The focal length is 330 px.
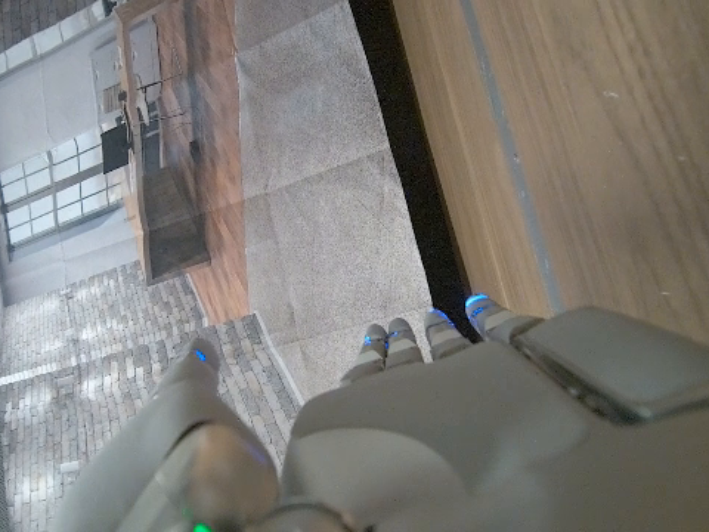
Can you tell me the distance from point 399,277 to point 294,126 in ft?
0.881

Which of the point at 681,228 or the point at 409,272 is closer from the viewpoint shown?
the point at 681,228

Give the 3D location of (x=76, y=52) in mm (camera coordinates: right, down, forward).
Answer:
(-535, -377, 583)

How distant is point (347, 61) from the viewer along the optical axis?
51.3cm

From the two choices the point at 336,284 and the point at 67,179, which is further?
the point at 67,179

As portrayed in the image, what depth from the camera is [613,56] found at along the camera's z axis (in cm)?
16.8

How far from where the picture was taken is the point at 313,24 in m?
0.526

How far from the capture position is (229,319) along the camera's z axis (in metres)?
0.492

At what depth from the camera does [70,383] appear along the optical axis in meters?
0.513

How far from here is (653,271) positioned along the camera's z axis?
0.169 metres

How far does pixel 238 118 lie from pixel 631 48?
1.630 ft

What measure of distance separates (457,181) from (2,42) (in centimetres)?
93.4

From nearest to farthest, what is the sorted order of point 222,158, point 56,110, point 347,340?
point 347,340 < point 222,158 < point 56,110

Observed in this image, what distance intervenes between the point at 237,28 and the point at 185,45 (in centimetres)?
9.8

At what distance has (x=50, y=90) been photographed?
0.581 meters

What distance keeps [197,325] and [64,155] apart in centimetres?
41.0

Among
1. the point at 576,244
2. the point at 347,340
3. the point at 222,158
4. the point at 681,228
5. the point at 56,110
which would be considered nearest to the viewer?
the point at 681,228

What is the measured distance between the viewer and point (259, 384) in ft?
1.561

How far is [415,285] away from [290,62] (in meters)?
0.376

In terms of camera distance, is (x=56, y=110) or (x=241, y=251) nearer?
(x=241, y=251)

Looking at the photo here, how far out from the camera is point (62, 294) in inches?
20.96

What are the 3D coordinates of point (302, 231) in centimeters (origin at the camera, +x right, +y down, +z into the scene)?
(-8.2, -4.8, 49.4)

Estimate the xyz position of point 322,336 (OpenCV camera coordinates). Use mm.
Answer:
(-48, 95, 473)
